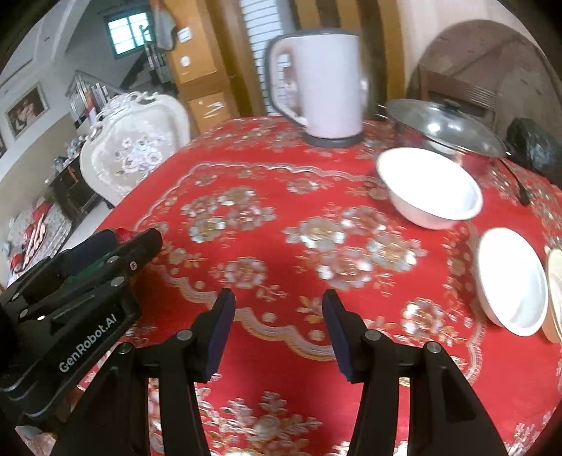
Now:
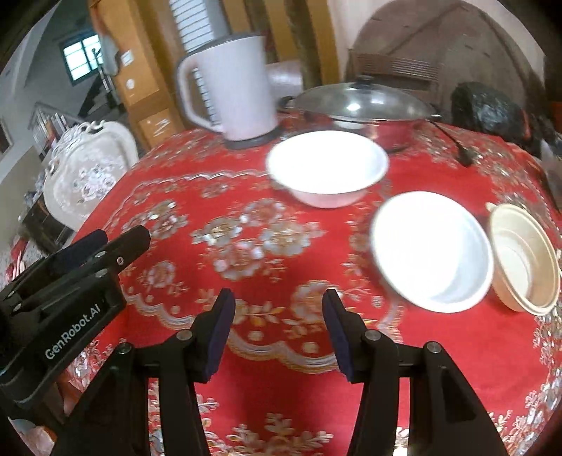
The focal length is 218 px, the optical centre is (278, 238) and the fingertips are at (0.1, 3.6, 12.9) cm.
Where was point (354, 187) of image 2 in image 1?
[463, 215]
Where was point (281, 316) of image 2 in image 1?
[393, 332]
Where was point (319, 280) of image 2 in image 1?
[425, 299]
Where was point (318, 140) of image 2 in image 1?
[421, 159]
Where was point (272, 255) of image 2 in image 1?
[381, 269]
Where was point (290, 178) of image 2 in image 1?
[405, 193]
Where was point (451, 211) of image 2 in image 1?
[525, 250]
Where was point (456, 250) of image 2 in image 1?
[521, 284]
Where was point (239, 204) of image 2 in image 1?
[336, 207]
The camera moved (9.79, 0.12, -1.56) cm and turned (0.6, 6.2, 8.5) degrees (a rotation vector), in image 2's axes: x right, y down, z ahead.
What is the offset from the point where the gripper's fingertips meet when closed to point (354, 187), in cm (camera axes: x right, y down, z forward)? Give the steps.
Same point in image 1: (463, 215)
Lens distortion: too large to triangulate
Depth ≈ 20.6 cm
Right of the camera ≈ 7.6 cm
Down from the camera ≈ -5.2 cm
Offset = (right, down, depth) − fingertips = (7.6, -5.2, 20.6) − (0.1, 3.6, 12.9) = (7.5, -8.8, 7.7) cm
Would closing now pinch that exact spot? no
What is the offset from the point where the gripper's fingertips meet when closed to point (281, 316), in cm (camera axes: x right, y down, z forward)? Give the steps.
Same point in image 1: (393, 332)
Lens distortion: too large to triangulate
Depth ≈ 19.4 cm
Right of the camera ≈ 0.3 cm
Down from the camera ≈ 7.3 cm
Offset = (right, down, depth) − fingertips = (0.3, 7.3, 19.4) − (0.1, 3.6, 12.9) = (0.2, 3.7, 6.5) cm
Would closing now pinch that exact spot? no
